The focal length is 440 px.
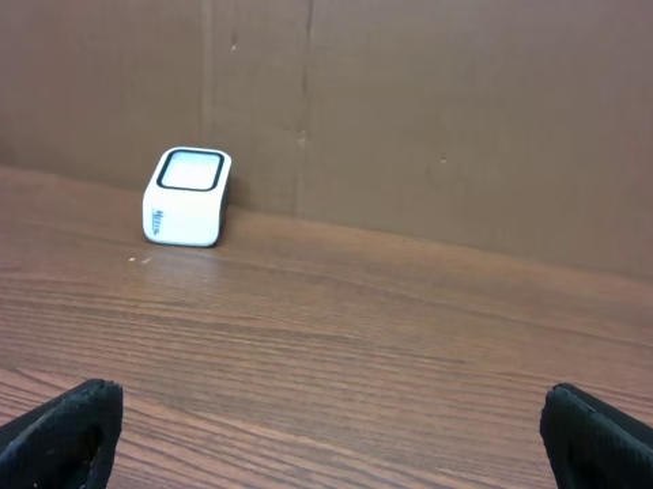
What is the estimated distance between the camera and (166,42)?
23.63 inches

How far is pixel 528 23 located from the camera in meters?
0.50

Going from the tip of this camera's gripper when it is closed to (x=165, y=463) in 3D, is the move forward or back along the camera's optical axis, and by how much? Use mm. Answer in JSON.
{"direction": "forward", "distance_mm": 182}

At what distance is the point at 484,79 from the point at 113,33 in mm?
505

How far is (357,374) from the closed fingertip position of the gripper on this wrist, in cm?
28.4

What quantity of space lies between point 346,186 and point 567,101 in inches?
11.70

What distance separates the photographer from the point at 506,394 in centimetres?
36.4

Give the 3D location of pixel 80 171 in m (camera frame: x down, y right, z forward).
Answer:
(-0.118, -0.396, 0.715)

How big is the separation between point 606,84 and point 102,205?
0.67 m

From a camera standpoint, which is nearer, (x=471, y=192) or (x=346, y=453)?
(x=346, y=453)

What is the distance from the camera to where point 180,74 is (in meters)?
0.61

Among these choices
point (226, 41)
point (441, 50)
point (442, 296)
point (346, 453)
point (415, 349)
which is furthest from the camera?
point (226, 41)

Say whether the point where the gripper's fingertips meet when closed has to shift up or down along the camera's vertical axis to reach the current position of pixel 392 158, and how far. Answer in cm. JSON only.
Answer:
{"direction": "up", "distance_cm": 15.1}

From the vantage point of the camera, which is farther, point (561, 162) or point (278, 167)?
point (278, 167)

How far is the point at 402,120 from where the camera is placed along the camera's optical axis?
57.4 cm

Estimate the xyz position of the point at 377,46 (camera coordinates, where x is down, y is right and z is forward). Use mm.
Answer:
(-246, 64, 545)

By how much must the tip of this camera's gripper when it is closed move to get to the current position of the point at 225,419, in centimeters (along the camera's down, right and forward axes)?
(8.9, -7.3, 21.8)

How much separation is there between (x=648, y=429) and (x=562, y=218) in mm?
578

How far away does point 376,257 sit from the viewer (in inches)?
22.16

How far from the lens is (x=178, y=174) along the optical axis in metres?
0.55

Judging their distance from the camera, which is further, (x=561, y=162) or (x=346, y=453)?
(x=561, y=162)

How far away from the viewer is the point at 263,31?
56.6cm

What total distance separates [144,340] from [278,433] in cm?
15.1

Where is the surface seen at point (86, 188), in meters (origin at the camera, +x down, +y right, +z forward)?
(-0.087, -0.368, 0.679)

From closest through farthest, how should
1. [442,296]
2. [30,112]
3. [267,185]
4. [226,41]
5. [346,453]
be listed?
[346,453]
[442,296]
[226,41]
[267,185]
[30,112]

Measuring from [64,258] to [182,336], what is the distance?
0.647 feet

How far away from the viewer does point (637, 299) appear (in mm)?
533
